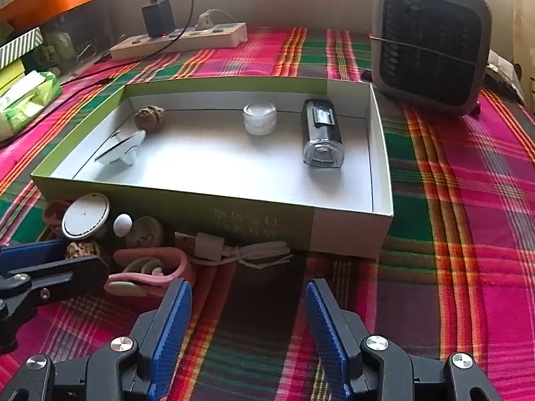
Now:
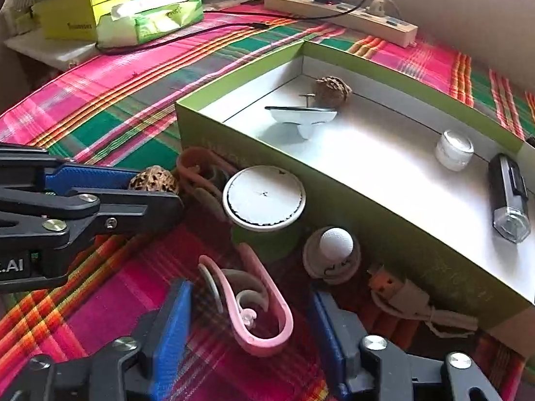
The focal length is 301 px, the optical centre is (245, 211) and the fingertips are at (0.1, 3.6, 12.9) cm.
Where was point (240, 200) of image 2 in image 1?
[70, 223]
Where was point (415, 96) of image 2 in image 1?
[223, 89]
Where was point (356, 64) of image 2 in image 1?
[165, 87]
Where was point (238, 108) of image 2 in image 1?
[83, 161]
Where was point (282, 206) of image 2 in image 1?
[94, 217]
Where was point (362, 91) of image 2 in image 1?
[179, 106]
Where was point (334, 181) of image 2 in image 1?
[138, 188]
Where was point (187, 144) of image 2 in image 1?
[49, 202]
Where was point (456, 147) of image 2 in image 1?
[256, 115]
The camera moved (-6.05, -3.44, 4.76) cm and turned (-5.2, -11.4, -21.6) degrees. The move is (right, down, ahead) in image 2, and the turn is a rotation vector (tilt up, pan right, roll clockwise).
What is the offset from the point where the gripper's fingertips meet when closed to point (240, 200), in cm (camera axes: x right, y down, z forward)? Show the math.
Match in image 1: (70, 223)
Lens distortion: too large to triangulate
Depth ≈ 12.0 cm
Right of the camera = (x - centre x) * depth / focal length = (240 - 245) * 12.0 / 301 = -0.2 cm
Down from the camera = (y - centre y) * depth / focal length = (200 - 211) * 12.0 / 301 = -0.4 cm
Offset = (right, down, depth) - fingertips = (-0.2, -0.4, 12.0) - (0.1, 3.6, 12.9) = (-0.3, -4.0, -0.9) cm
Would closing now pinch that exact spot? no
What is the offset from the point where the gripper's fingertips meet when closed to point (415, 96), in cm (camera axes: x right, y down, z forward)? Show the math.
Match in image 1: (223, 89)
Lens distortion: too large to triangulate
Depth ≈ 19.2 cm
Right of the camera ≈ 13.1 cm
Down from the camera ≈ -8.8 cm
Offset = (right, down, depth) - fingertips = (13.1, -8.8, 19.2) - (0.1, 3.6, 12.9) = (13.0, -12.4, 6.3) cm
Would closing now pinch that exact spot? no
